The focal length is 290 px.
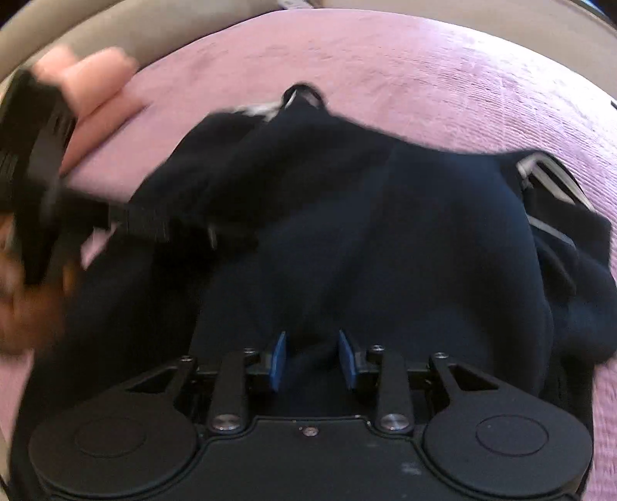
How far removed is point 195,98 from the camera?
1.391 feet

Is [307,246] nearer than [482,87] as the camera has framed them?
Yes

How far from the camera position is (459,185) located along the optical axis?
0.161m

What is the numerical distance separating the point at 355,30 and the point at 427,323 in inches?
33.78

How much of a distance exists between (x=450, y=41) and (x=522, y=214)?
77.1 cm

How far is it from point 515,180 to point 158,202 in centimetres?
31.6

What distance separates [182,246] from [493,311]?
190 mm

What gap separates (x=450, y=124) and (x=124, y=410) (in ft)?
1.295

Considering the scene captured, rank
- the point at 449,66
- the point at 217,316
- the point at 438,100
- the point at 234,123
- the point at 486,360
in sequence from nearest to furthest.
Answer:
1. the point at 486,360
2. the point at 217,316
3. the point at 234,123
4. the point at 438,100
5. the point at 449,66

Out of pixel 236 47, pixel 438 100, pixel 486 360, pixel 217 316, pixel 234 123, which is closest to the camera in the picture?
pixel 486 360

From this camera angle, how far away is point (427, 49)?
1.600 ft

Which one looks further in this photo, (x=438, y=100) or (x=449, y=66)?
(x=449, y=66)

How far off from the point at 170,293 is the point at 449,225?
0.185 m

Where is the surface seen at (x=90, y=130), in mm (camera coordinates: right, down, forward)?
(-458, -285, 408)

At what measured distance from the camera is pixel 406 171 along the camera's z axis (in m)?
0.181

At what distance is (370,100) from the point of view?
13.39 inches

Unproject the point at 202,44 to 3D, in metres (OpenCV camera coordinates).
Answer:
(-0.400, -0.817, 0.749)

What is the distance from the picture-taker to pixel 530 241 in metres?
0.129

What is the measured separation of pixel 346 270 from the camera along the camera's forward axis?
6.03 inches

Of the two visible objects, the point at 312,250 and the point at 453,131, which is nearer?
the point at 312,250

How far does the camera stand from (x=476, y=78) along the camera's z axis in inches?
15.39

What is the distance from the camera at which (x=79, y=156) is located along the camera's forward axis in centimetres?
41.1

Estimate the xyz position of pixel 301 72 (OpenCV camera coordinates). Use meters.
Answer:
(-0.019, -0.350, 0.424)
